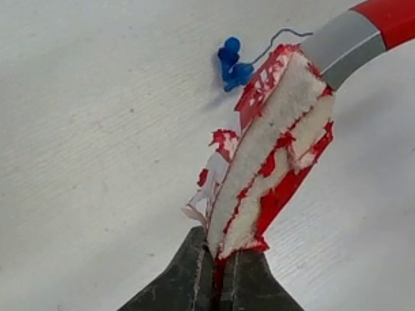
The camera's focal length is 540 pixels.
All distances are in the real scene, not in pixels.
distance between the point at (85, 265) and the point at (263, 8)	23 centimeters
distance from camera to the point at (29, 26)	36 centimeters
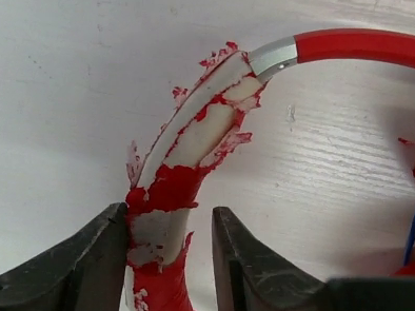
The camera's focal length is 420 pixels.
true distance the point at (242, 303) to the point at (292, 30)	12 centimeters
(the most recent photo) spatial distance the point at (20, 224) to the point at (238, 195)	11 centimeters
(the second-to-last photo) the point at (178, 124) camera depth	38 centimeters
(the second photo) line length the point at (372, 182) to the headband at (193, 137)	9 centimeters
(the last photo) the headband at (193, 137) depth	13 centimeters
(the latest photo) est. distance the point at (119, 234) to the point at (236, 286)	6 centimeters
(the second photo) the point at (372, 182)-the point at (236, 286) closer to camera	the point at (236, 286)
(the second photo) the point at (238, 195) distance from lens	19 centimeters
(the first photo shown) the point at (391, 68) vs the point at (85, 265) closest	the point at (85, 265)
